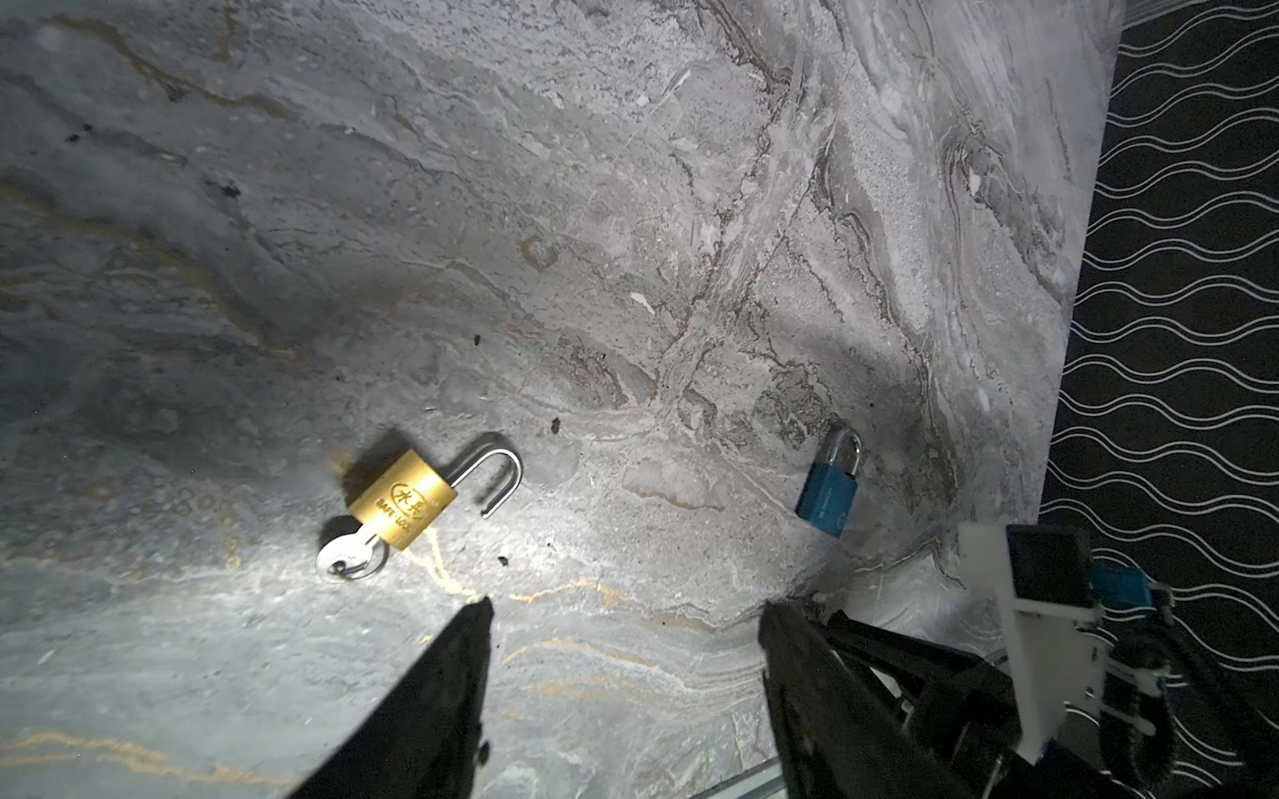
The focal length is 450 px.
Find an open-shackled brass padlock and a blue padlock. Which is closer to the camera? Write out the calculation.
Open-shackled brass padlock: pixel (410, 495), depth ≈ 14.5 cm
Blue padlock: pixel (828, 492), depth ≈ 26.5 cm
Comparison: 14.5 < 26.5
Closer to the camera: open-shackled brass padlock
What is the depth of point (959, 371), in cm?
37.2
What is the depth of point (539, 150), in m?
0.17
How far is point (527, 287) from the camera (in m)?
0.17
